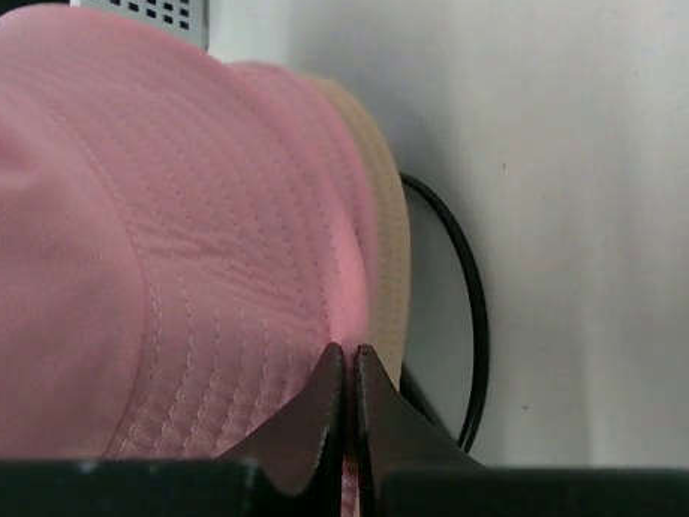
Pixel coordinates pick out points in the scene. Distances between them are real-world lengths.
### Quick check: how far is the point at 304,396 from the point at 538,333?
9.3 cm.

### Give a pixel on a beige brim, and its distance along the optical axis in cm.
391,268, 17.6 cm

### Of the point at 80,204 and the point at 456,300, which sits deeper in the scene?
The point at 456,300.

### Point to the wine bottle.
I can't tell, because I don't see any wine bottle.

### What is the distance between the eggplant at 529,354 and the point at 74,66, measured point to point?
I don't see any eggplant in this image.

